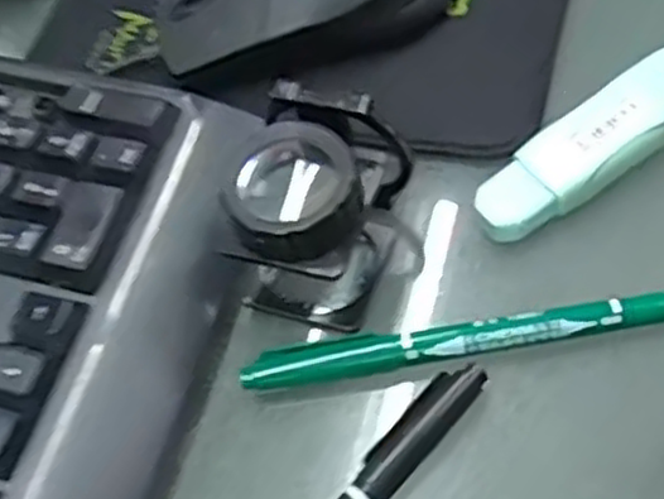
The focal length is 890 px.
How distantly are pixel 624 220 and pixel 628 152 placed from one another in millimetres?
22

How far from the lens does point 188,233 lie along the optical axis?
29.0 cm

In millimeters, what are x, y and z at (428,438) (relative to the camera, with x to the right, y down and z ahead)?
(27, 53, 248)

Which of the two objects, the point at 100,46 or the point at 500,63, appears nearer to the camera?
the point at 500,63

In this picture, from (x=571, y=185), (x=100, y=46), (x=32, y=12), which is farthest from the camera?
(x=32, y=12)

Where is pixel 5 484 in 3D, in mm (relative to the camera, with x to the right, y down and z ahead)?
(-89, 64, 242)

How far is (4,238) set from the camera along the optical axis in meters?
0.278

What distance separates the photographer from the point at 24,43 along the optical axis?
40.7cm

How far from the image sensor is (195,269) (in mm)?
288

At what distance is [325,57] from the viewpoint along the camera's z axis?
0.339 meters

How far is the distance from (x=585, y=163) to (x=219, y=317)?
0.126m

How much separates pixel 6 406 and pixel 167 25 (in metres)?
0.161

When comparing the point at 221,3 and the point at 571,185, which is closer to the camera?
the point at 571,185

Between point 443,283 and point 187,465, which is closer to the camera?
point 187,465

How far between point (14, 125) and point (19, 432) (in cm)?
11.0

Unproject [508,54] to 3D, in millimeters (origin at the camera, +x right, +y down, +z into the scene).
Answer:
(65, -71, 330)

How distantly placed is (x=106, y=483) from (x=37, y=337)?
0.047 meters

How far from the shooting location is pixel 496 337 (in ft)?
0.848

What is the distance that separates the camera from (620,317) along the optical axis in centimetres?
25.8

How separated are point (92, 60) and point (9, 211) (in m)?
0.104

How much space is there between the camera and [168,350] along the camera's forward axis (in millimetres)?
274

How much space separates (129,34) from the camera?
37.0cm

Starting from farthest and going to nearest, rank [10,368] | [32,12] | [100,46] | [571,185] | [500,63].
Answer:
[32,12] → [100,46] → [500,63] → [571,185] → [10,368]
